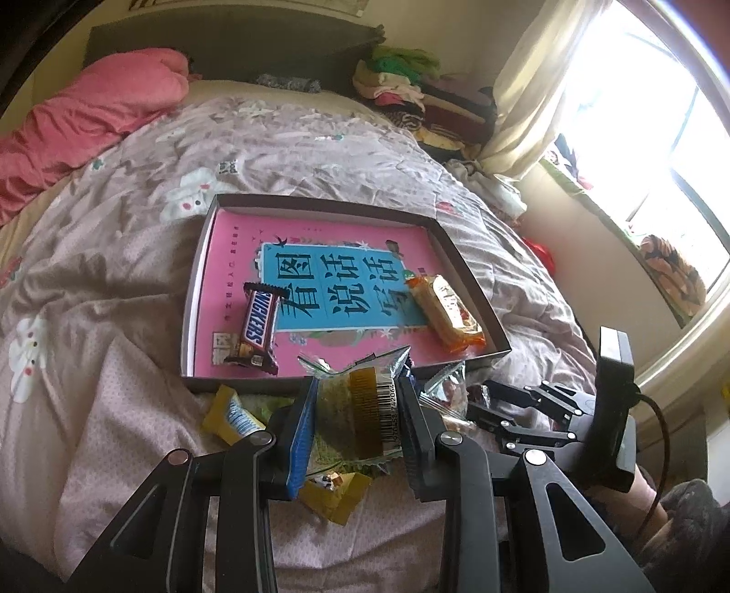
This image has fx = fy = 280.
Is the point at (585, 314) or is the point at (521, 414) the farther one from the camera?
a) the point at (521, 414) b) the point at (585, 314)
b
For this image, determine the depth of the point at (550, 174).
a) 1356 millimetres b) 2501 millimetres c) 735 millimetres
a
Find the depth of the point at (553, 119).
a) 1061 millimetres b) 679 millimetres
a
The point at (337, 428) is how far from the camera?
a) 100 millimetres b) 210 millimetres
a
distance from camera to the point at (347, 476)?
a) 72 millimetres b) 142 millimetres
b
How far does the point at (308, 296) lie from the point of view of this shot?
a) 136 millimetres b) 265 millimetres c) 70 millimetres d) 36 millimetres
b
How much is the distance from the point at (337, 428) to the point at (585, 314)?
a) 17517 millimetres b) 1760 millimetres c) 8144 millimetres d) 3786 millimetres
b
